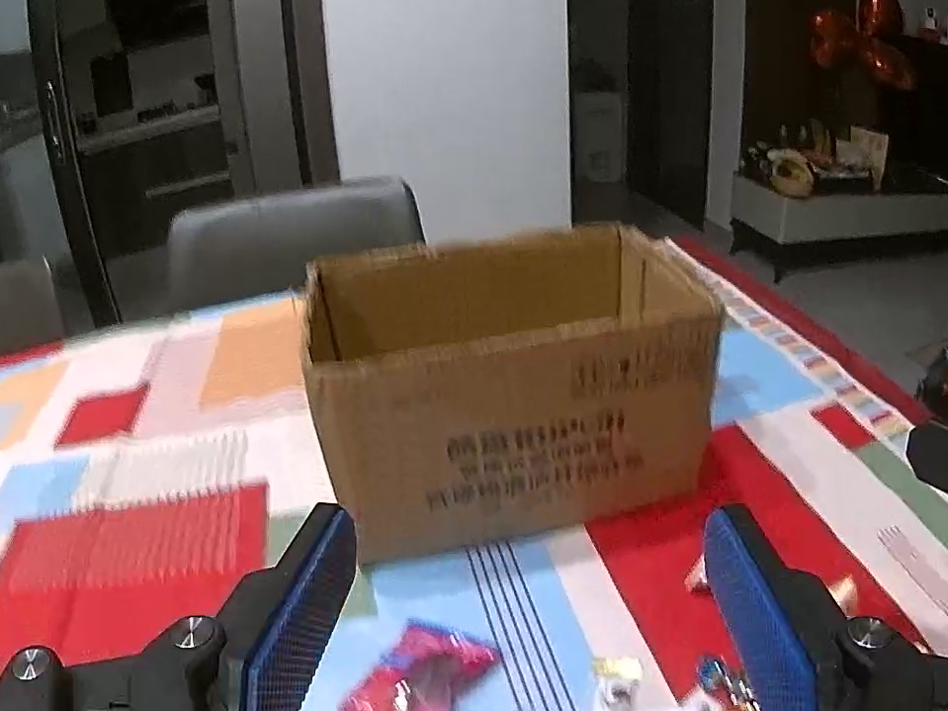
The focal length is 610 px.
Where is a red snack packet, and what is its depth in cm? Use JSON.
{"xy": [435, 662], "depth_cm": 28.3}
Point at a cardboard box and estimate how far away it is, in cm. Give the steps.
Pixel: (517, 385)
Opposite edges: (313, 415), (716, 358)
Size in the image = sqrt((716 - 313)^2 + (415 - 358)^2) = 407 px
Physical size ≈ 22.4 cm
Distance = focal length * physical size / size in the image = 610 * 22.4 / 407 = 33.6 cm
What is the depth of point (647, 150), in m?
3.416
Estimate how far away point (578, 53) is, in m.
3.459
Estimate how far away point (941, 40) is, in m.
2.336
